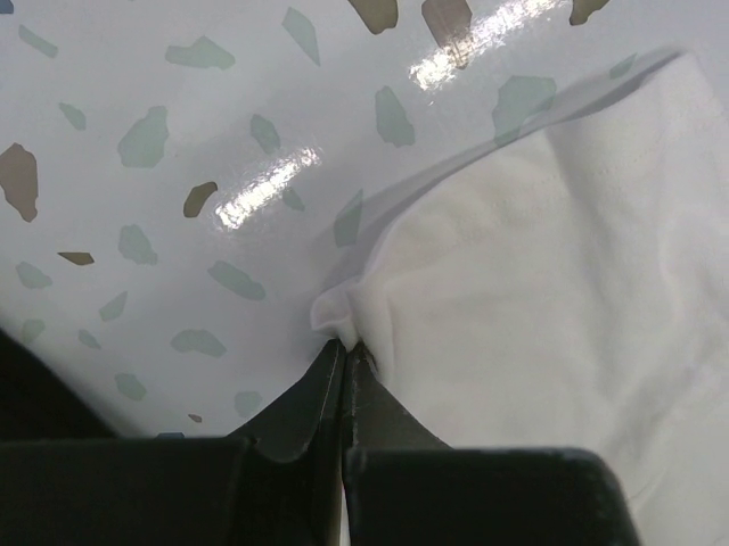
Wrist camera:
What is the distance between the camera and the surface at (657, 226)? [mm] 135
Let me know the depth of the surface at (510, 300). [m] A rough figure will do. 0.14
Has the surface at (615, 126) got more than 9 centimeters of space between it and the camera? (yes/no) Yes
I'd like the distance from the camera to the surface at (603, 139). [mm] 125
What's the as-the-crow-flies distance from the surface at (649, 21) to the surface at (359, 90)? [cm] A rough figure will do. 8
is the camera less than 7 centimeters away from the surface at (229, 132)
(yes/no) No
